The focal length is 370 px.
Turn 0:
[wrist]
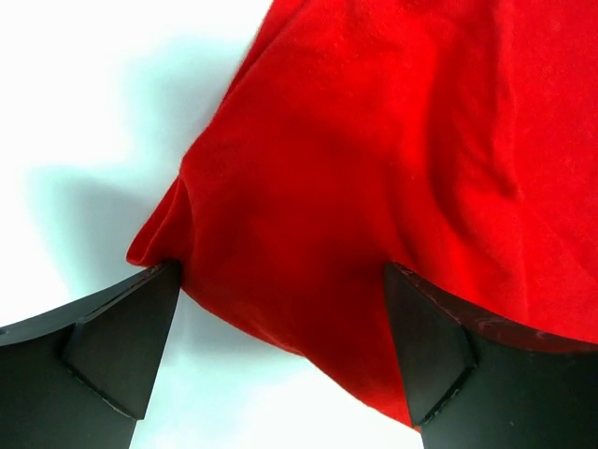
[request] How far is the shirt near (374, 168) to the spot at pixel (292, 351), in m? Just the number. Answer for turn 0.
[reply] 0.081
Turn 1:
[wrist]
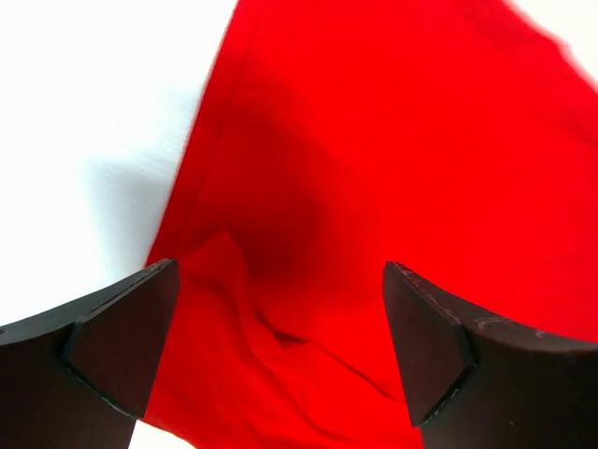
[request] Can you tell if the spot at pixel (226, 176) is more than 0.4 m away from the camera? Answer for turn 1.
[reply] Nope.
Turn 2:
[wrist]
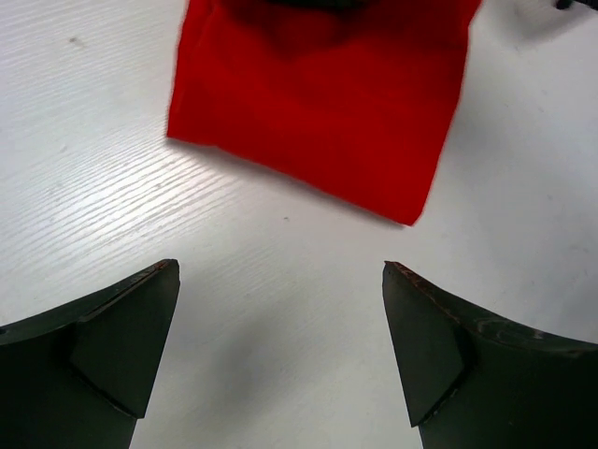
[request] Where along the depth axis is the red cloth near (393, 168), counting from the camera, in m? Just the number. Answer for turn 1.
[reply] 0.201
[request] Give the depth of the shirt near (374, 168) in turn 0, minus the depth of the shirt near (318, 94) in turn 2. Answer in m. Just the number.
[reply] -0.150
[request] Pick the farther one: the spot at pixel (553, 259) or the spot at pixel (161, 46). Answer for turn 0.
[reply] spot at pixel (553, 259)
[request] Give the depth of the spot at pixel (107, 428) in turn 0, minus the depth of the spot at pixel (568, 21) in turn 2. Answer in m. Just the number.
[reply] -0.336
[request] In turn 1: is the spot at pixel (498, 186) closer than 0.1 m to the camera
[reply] Nope.
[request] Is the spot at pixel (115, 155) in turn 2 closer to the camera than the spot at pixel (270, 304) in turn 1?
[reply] Nope.
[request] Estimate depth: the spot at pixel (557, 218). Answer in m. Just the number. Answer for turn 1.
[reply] 0.221
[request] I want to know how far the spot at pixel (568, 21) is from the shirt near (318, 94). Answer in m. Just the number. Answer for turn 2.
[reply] 0.372
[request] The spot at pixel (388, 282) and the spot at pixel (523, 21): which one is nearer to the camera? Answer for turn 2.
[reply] spot at pixel (388, 282)
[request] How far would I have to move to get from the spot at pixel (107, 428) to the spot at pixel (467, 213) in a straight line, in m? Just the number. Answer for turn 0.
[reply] 0.134
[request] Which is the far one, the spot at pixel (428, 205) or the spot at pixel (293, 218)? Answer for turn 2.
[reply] spot at pixel (428, 205)
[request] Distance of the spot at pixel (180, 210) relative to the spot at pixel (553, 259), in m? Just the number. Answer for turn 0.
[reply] 0.149
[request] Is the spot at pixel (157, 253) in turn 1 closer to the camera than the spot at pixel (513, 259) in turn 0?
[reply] Nope.
